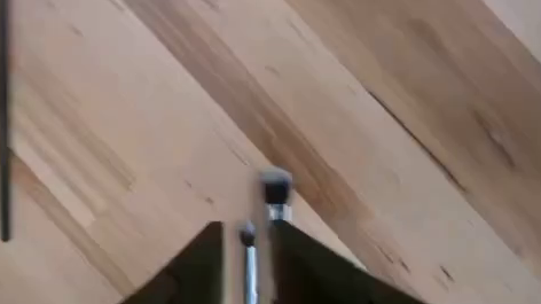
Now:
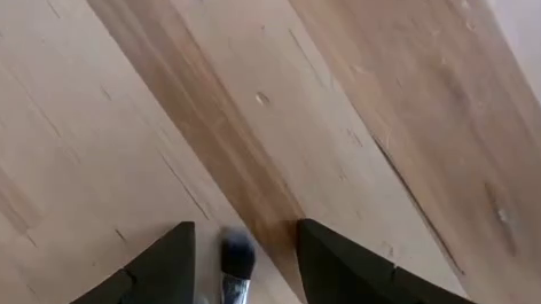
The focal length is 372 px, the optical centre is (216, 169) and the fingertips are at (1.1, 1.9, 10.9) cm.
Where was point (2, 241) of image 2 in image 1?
[116, 196]
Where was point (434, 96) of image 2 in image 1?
[414, 47]
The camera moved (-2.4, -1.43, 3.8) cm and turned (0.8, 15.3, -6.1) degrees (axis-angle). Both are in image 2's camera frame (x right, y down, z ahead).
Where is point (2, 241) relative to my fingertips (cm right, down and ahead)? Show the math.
Same point in image 1: (116, 196)
Lens distortion: small
Without the rotation = (116, 196) rotated by (-0.8, -15.3, 6.1) degrees = (-5, 187)
Parallax in y = 187 - 241 = -54 px
Pixels from centre = 187 - 169 = 18 px
Depth = (focal length * move down - pixels from centre * move ahead) / parallax = (372 * (-1.43) - 18 * 3.8) / (-54) = (-531.96 - 68.4) / (-54) = -600.36 / (-54) = 11.1 cm
Right of the camera = (x - centre x) * depth / focal length = (2 - 216) * 11.1 / 372 = -6.4 cm
Down from the camera = (y - centre y) * depth / focal length = (241 - 169) * 11.1 / 372 = 2.1 cm
Offset = (right, down, depth) - fingertips = (-6.4, 2.1, 11.1) - (1.1, 1.9, 10.9) = (-7.5, 0.2, 0.2) cm
Between the fingers? no
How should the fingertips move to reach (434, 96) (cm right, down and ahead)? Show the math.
Same point in image 1: (414, 47)
Lens distortion: small
Without the rotation = (414, 47) rotated by (-0.8, -15.3, 6.1) degrees = (310, 79)
Parallax in x = 310 - 434 = -124 px
Pixels from centre = 310 - 216 = 94 px
Depth = (focal length * move right - pixels from centre * move ahead) / parallax = (372 * (-2.4) - 94 * 3.8) / (-124) = (-892.8 - 357.2) / (-124) = -1250 / (-124) = 10.1 cm
Right of the camera = (x - centre x) * depth / focal length = (434 - 216) * 10.1 / 372 = 5.9 cm
Down from the camera = (y - centre y) * depth / focal length = (96 - 169) * 10.1 / 372 = -2.0 cm
Offset = (right, down, depth) - fingertips = (5.9, -2.0, 10.1) - (1.1, 1.9, 10.9) = (4.8, -3.9, -0.8) cm
Between the fingers? no
